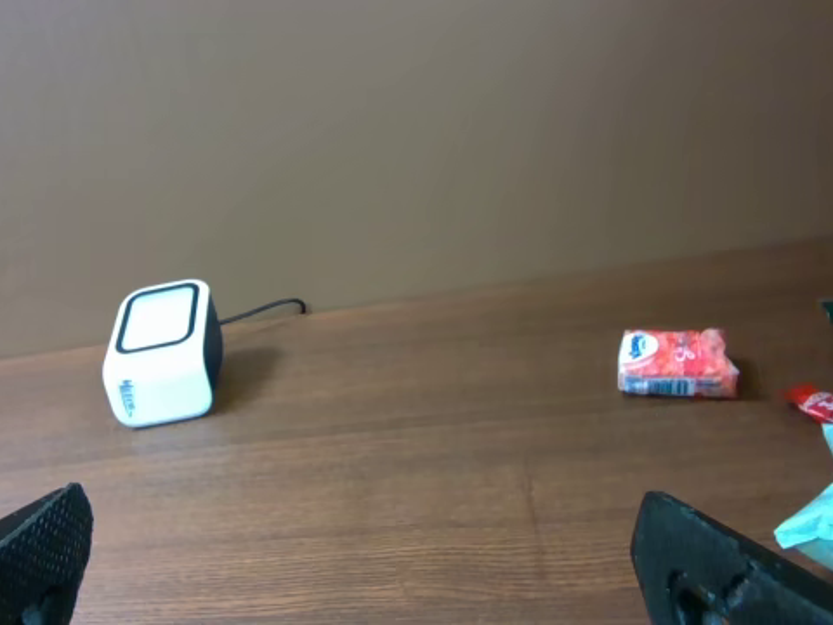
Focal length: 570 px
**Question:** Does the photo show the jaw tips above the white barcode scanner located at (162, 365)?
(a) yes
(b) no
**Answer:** b

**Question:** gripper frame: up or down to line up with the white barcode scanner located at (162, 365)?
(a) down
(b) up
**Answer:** a

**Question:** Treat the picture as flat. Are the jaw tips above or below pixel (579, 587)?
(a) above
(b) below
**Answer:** a

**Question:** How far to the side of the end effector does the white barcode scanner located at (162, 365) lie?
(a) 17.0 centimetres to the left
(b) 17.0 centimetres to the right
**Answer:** a

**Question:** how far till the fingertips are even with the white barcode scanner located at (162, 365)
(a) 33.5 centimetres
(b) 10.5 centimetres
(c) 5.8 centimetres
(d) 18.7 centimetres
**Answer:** a

